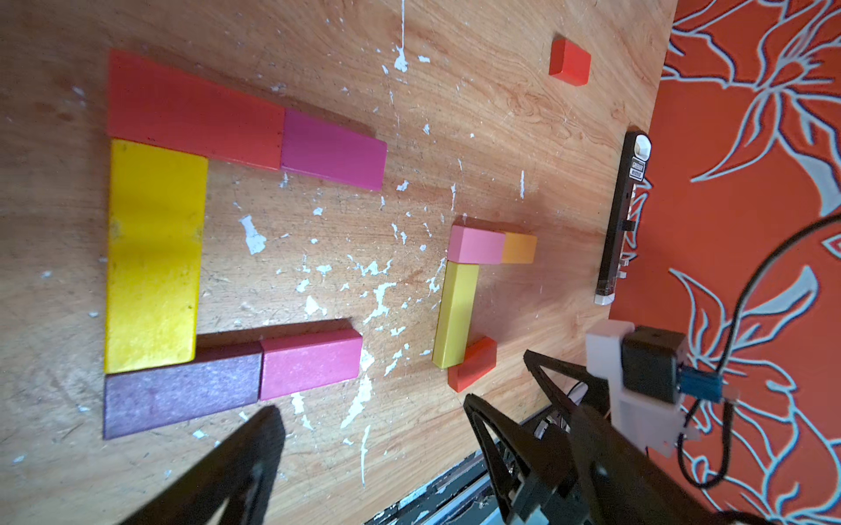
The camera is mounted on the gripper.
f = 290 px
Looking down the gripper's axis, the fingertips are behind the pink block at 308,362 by 67 millimeters.
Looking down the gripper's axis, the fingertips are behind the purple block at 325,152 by 104 millimeters.
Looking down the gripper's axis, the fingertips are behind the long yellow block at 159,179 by 58 millimeters.
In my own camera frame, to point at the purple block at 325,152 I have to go up.
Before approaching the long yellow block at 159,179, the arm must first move 109 millimeters left and 59 millimeters up.
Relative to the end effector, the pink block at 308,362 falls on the left.
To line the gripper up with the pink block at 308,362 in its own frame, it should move 70 millimeters left and 45 millimeters down.
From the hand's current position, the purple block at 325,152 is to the left.
